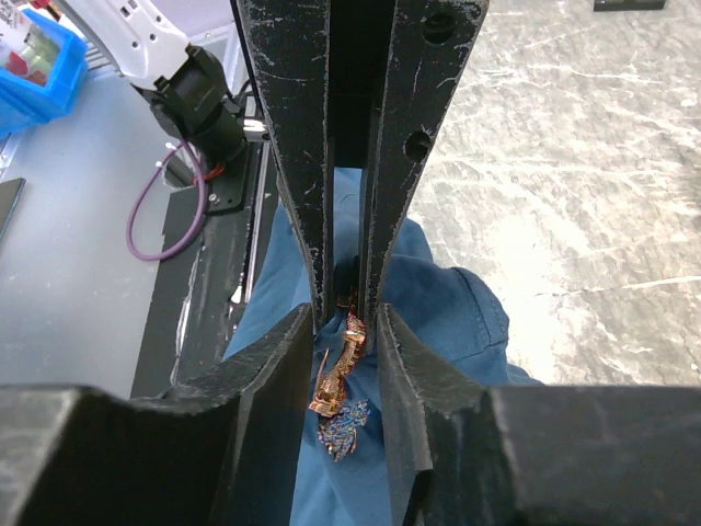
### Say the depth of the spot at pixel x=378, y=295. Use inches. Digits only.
5.8

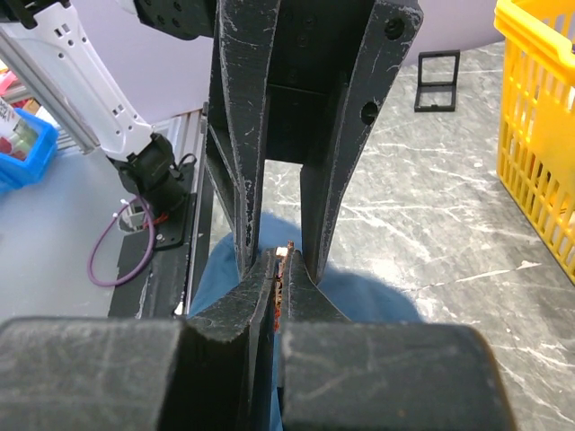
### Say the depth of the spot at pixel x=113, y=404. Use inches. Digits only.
1.2

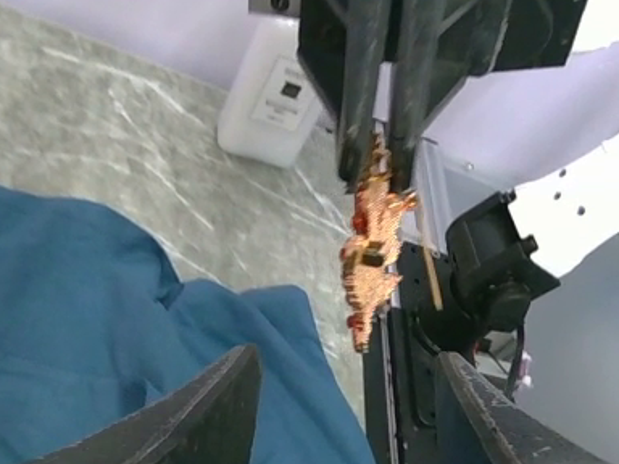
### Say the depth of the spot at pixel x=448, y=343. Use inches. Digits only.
21.3

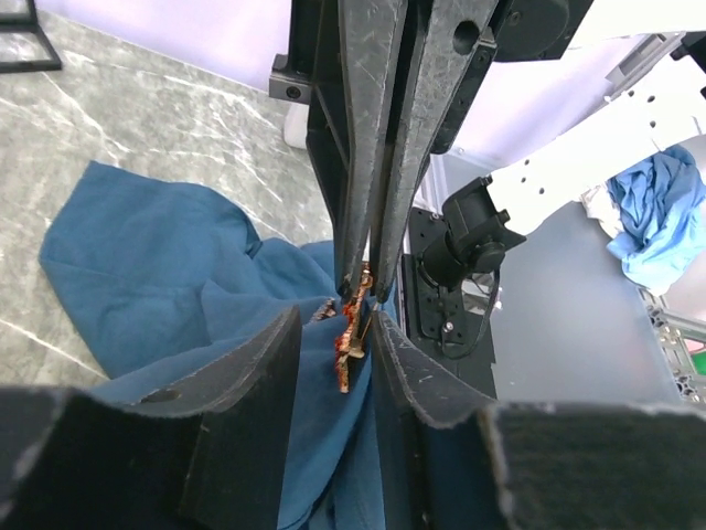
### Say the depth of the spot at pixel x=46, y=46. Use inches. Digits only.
19.3

